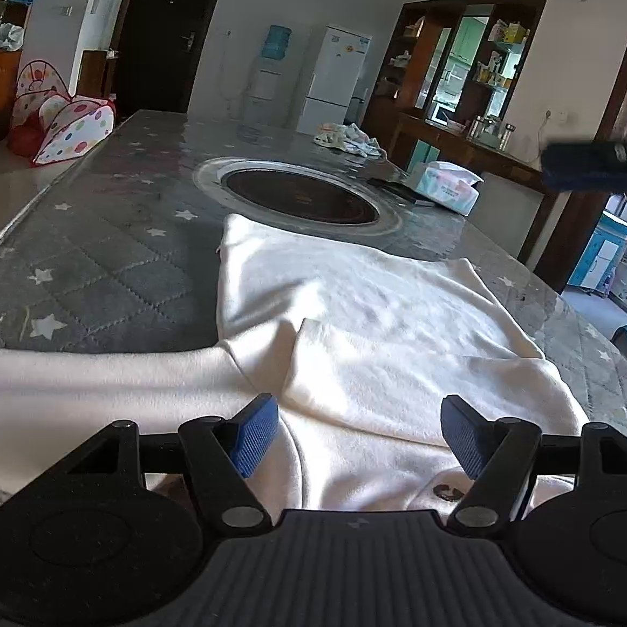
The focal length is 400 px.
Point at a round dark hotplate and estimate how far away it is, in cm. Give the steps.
Position in the image: (304, 197)
Opposite edges: (223, 178), (378, 213)
Apparent size = √((378 − 223)² + (213 − 178)²) = 159 px
Real size ≈ 24.0 cm
Depth = focal length × real size ÷ apparent size = 400 × 24.0 ÷ 159 = 60.4 cm
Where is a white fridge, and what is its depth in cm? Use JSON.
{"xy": [337, 53], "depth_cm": 351.6}
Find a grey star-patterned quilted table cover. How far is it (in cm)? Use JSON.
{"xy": [109, 263], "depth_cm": 27.7}
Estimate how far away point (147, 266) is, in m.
0.29
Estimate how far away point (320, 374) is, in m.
0.23
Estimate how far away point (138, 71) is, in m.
3.28
